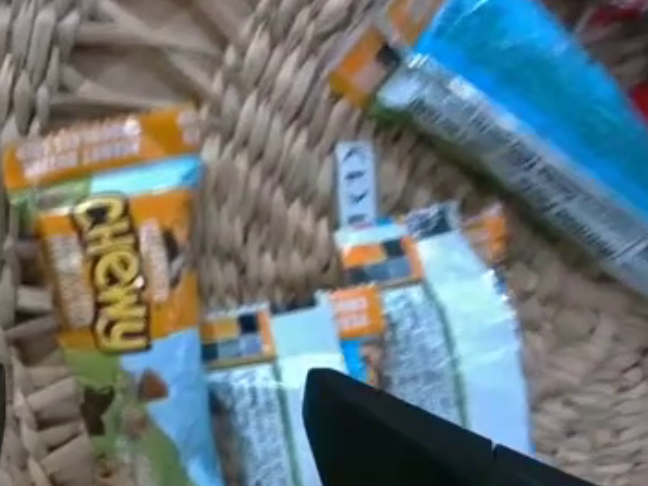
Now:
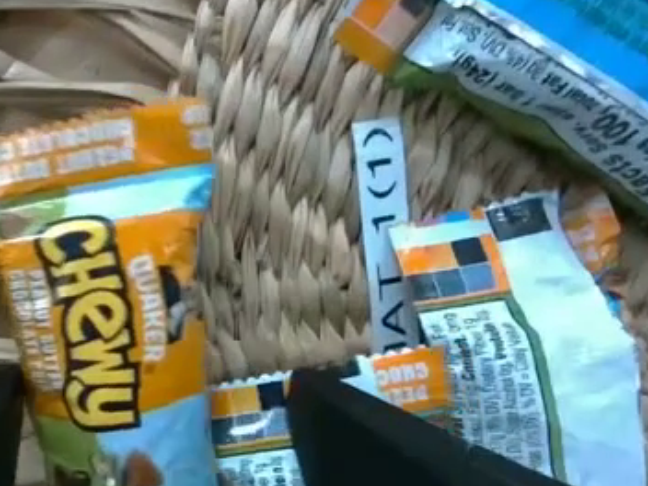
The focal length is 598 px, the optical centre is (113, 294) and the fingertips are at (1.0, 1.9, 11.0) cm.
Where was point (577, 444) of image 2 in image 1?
[475, 390]
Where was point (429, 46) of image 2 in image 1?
[393, 91]
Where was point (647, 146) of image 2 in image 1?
[544, 173]
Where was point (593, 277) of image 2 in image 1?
[486, 266]
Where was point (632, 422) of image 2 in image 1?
[513, 373]
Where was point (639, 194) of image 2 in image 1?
[542, 209]
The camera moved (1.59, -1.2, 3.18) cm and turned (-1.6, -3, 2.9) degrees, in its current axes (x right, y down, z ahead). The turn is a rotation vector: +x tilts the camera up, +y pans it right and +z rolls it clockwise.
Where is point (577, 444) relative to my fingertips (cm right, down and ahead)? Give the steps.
Match in image 1: (475, 390)
Lens distortion: small
With the camera's turn undone = (475, 390) rotated by (1.6, 3, -2.9) degrees = (522, 356)
Parallax in y = 356 - 444 = -88 px
Pixels from centre = 356 - 294 = 62 px
Depth = (focal length * move down - pixels from centre * move ahead) / parallax = (598 * (-1.2) - 62 * 3.18) / (-88) = (-717.6 - 197.16) / (-88) = -914.76 / (-88) = 10.4 cm
Right of the camera ≈ 8.2 cm
Down from the camera ≈ 2.7 cm
From the fingertips = (right, down, depth) - fingertips = (8.2, 2.7, 10.4) - (1.0, 1.9, 11.0) = (7.2, 0.8, -0.6) cm
If I closed now, would that point be between the fingertips? no
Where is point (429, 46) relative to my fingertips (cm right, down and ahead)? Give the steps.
Match in image 1: (393, 91)
Lens distortion: small
With the camera's turn undone = (393, 91) rotated by (1.6, 3, -2.9) degrees = (424, 51)
Parallax in x = 424 - 429 = -5 px, too small to triangulate
Depth ≈ 10.3 cm
Right of the camera = (x - centre x) * depth / focal length = (429 - 113) * 10.3 / 598 = 5.4 cm
Down from the camera = (y - centre y) * depth / focal length = (46 - 294) * 10.3 / 598 = -4.3 cm
From the fingertips = (right, down, depth) - fingertips = (5.4, -4.3, 10.3) - (1.0, 1.9, 11.0) = (4.4, -6.2, -0.7) cm
If I closed now, would that point be between the fingertips? no
